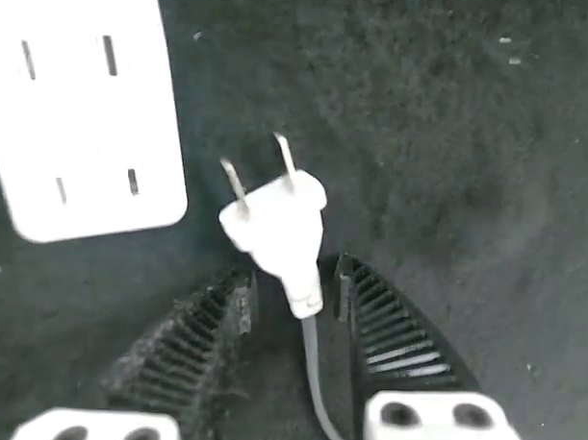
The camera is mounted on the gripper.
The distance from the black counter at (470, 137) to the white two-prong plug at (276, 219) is 6.2 cm.
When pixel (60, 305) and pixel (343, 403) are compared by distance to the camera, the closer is pixel (60, 305).
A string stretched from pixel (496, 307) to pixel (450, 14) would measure 10.6 cm.
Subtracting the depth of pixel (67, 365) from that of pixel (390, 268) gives 2.3 cm.
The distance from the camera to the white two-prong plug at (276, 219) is 10.6 cm.
